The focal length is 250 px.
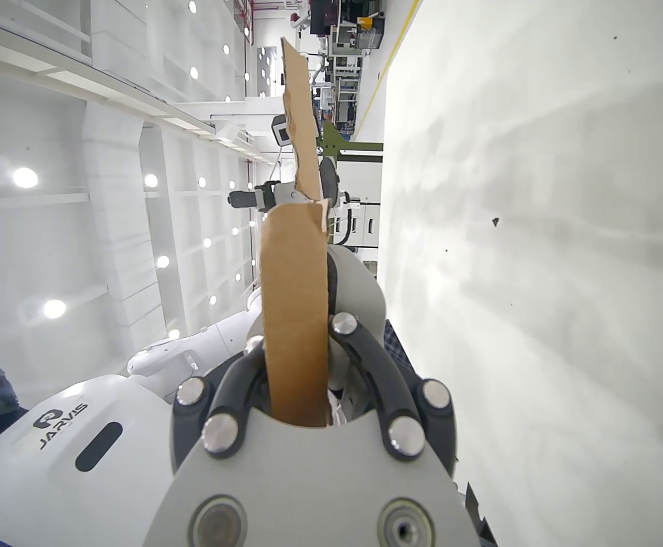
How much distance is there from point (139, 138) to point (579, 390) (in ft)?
18.630

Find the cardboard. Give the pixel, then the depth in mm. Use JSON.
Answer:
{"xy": [294, 291], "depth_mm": 80}

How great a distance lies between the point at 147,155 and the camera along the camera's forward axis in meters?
4.240

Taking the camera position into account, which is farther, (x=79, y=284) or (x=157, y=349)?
(x=79, y=284)

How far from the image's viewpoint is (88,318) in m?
3.506

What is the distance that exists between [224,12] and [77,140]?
4.147 metres

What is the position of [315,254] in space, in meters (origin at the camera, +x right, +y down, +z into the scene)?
(-0.005, -0.002, 0.081)

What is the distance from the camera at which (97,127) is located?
3338 mm

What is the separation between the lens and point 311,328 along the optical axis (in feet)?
0.270

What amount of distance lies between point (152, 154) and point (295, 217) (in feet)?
18.256

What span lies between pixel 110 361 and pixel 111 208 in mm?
2526

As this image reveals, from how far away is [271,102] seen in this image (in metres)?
4.313

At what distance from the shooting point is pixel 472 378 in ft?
0.815

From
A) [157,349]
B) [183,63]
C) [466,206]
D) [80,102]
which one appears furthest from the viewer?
[183,63]

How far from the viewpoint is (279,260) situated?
7.8 cm

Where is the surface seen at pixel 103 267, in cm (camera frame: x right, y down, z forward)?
(-364.2, 10.1, 372.1)

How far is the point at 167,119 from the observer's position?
4028 mm

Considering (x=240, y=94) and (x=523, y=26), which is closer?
(x=523, y=26)
